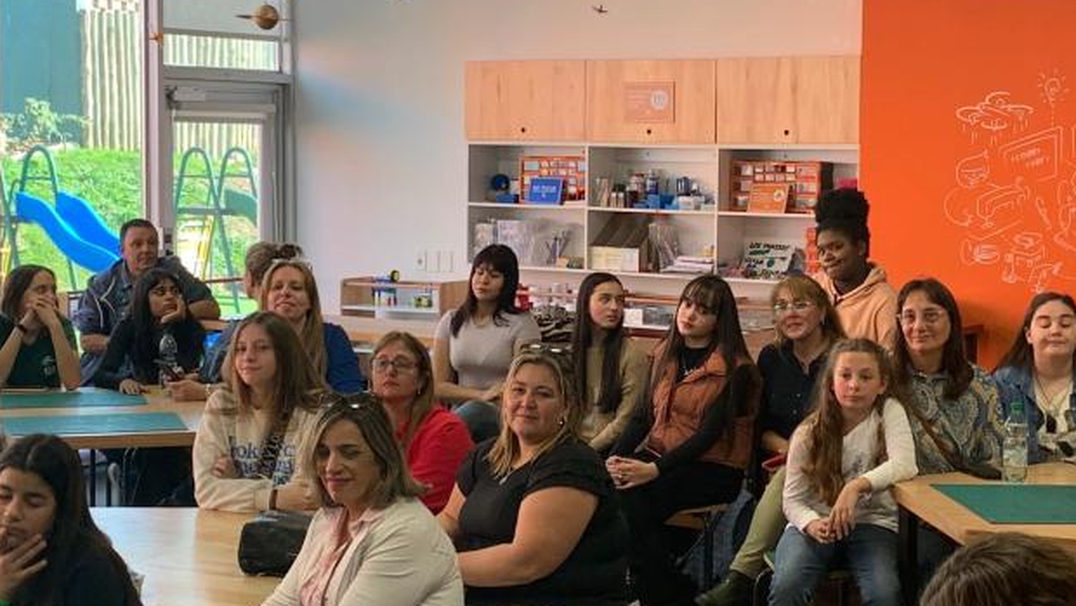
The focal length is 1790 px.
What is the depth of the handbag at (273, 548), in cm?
430.1
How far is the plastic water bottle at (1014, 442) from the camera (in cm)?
539.5
